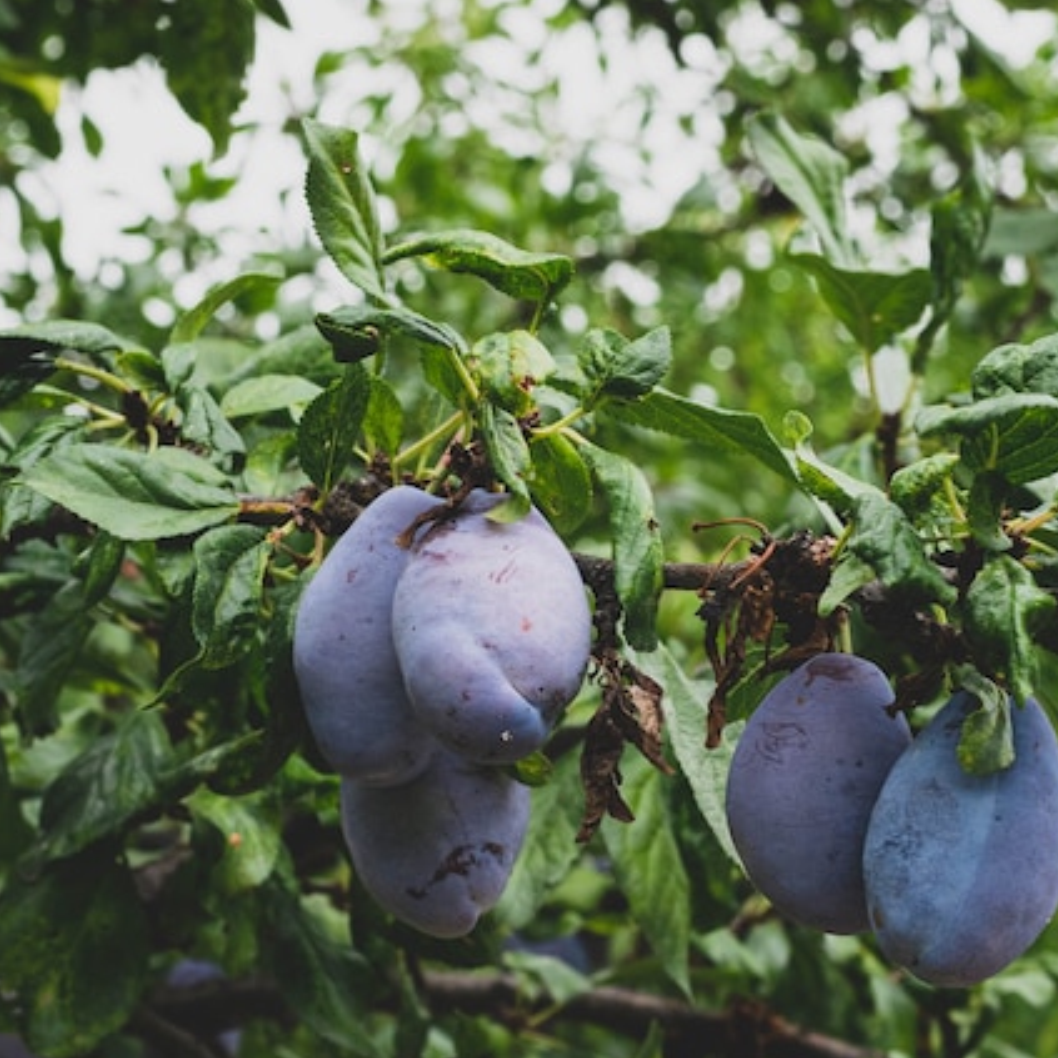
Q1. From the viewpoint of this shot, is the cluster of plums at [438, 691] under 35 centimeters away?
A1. No

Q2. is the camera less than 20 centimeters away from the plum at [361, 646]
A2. No

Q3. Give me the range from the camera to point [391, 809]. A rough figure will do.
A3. 54 centimeters

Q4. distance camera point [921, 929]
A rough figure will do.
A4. 50 centimeters

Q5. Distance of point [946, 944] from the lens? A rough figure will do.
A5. 50 centimeters

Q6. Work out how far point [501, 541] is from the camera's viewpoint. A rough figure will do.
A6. 49 centimeters

